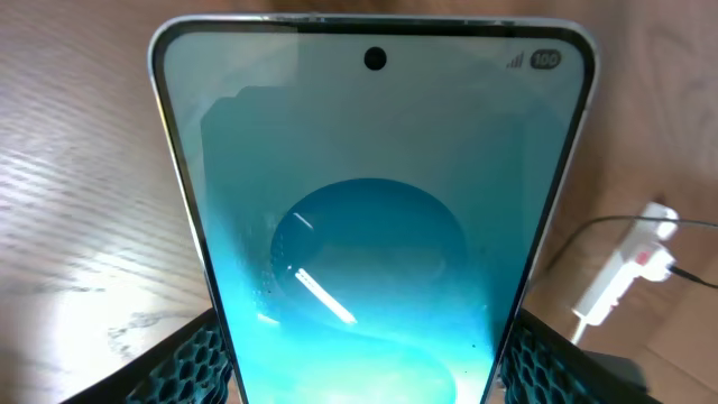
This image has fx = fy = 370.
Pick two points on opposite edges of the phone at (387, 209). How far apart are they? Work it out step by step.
Real size ≈ 7.0 cm
Endpoints: (187, 209), (551, 209)
Apparent size = 551 − 187 = 364 px
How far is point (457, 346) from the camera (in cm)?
8.7
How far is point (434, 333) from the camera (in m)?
0.085
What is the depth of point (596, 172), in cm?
44.1
